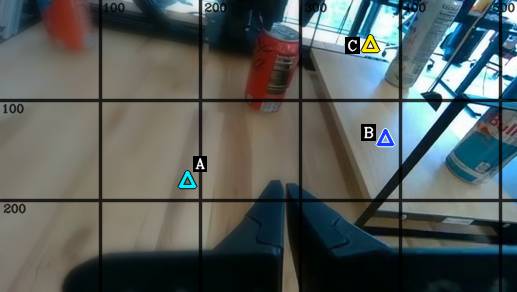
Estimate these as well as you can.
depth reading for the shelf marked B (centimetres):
37.2
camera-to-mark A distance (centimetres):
31.0
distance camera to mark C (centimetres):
328.0
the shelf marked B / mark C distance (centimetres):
337.9
